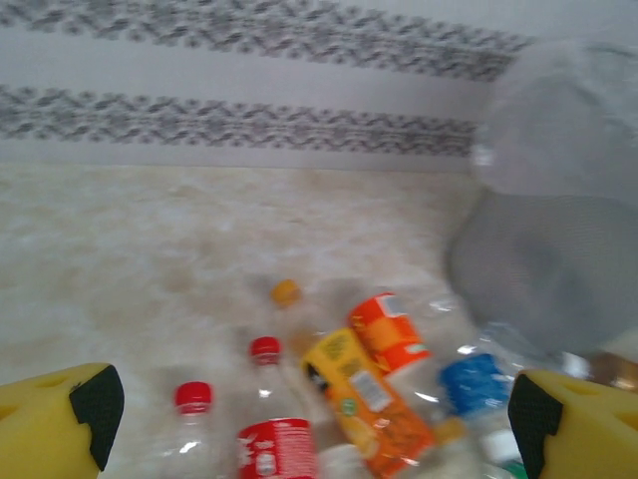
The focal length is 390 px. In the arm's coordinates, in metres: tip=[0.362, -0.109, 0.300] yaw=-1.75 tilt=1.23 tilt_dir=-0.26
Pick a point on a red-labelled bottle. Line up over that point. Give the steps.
Red-labelled bottle: pixel (274, 444)
Going straight down, the gripper lands: below the image
Gap right in the image: about 0.025 m
Gap up in the image: about 0.053 m
Image right, in the arm's axes = (cos(yaw), sin(yaw)) = (cos(-1.75), sin(-1.75)) = (-0.178, -0.984)
Image up, in the arm's axes = (-sin(yaw), cos(yaw)) = (0.984, -0.178)
Move = gap right * image right + gap up * image up = 0.025 * (-0.178, -0.984) + 0.053 * (0.984, -0.178) = (0.048, -0.034) m
Goal = tip + move = (0.362, -0.109) + (0.048, -0.034) = (0.410, -0.143) m
Distance to move = sqrt(0.048^2 + (-0.034)^2) = 0.059 m
Already lined up (within 0.02 m)? 0.059 >= 0.02, so no
